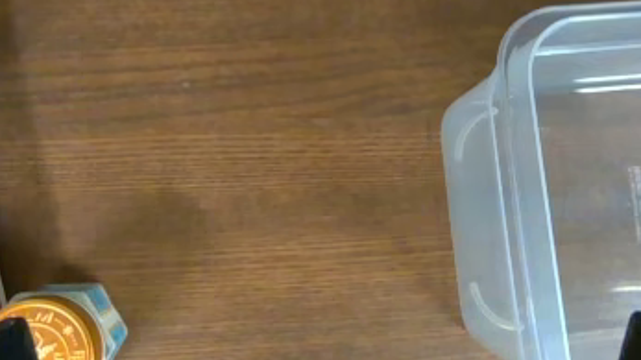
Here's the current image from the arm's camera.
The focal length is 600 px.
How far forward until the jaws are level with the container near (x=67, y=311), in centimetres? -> 7.4 cm
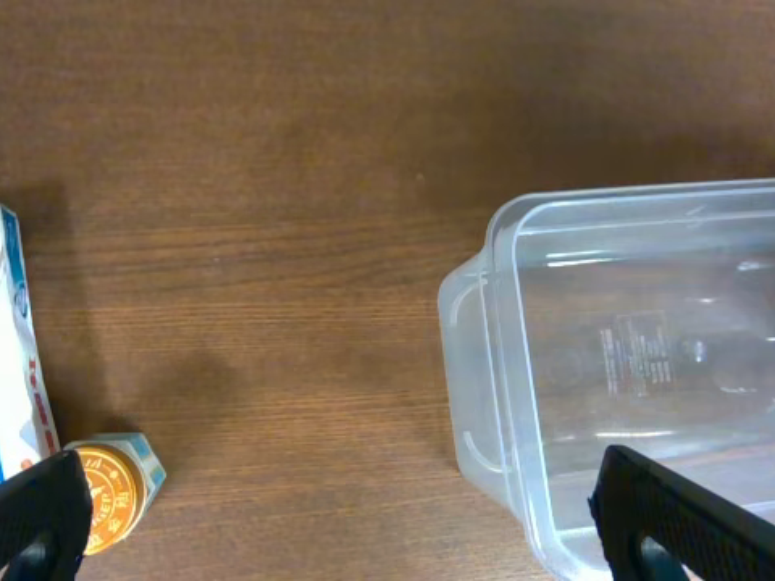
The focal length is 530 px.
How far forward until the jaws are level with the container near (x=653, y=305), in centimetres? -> 19.3 cm
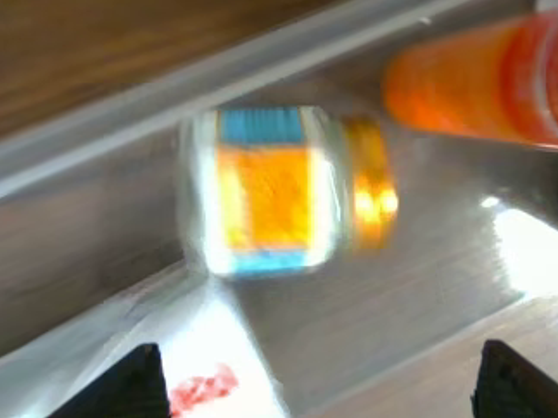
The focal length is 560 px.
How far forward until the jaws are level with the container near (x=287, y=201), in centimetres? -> 4.8 cm
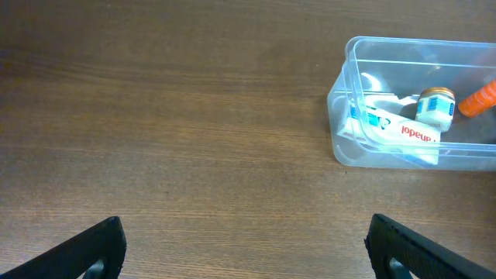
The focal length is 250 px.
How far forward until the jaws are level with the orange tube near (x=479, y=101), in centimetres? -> 25.7 cm
